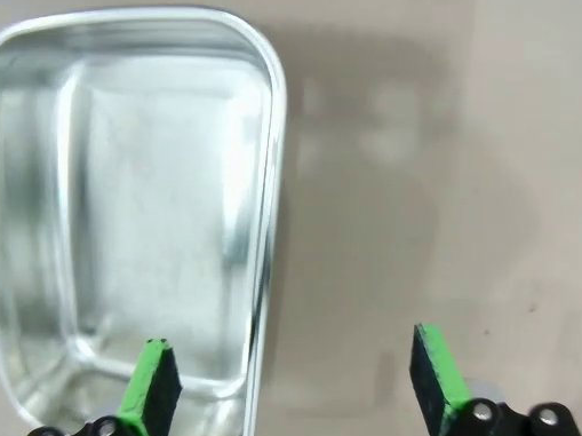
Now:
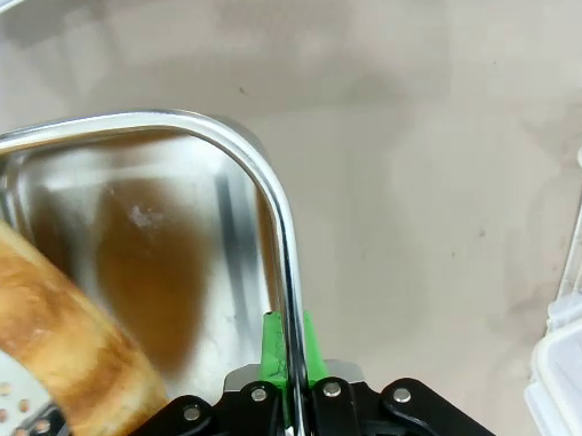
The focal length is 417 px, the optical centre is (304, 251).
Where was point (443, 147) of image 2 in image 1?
[498, 168]
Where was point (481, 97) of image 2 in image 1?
[562, 103]
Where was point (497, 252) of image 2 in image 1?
[548, 338]
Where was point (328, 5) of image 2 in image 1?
out of view
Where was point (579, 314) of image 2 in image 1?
out of view
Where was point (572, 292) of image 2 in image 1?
out of view
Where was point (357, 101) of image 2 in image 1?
[375, 75]
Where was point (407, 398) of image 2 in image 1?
on the gripper
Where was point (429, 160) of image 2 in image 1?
[474, 186]
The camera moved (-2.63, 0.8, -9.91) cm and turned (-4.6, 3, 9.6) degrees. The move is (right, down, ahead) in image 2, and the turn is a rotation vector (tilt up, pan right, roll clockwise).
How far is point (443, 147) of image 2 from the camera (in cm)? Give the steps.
Match in image 1: (498, 168)
Lens distortion: too large to triangulate
Depth by eye ≈ 26.4 cm
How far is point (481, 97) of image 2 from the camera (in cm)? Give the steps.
Match in image 1: (562, 103)
Lens distortion: too large to triangulate
Depth by eye ≈ 25.0 cm
